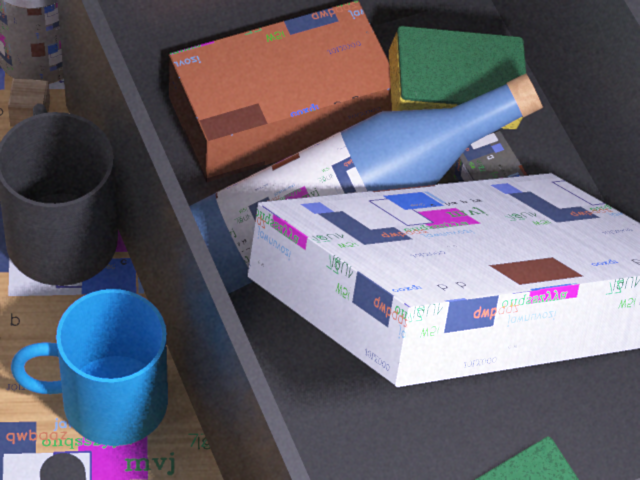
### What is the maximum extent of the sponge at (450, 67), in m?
0.11m.

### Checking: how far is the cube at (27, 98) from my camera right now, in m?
1.91m.

